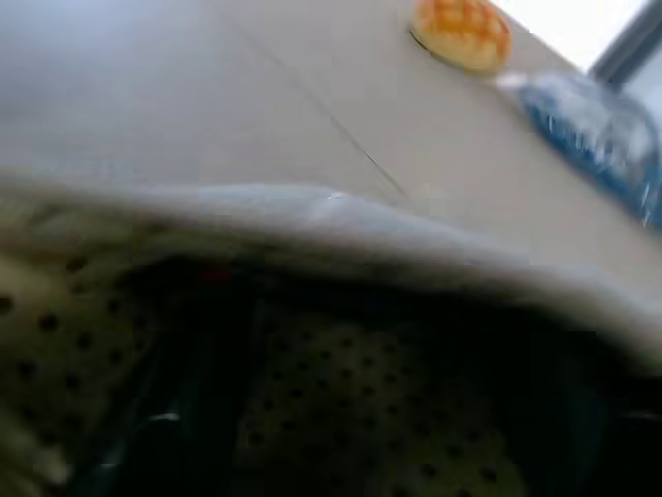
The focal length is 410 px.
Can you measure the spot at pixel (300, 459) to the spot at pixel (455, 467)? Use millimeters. 27 mm.
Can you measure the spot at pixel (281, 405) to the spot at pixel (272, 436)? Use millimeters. 6 mm.
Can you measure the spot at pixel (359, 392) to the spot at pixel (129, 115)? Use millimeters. 174 mm.
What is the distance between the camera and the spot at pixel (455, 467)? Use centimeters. 6.9 cm.
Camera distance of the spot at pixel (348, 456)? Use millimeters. 72 mm.
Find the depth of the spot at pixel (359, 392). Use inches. 3.1 in.
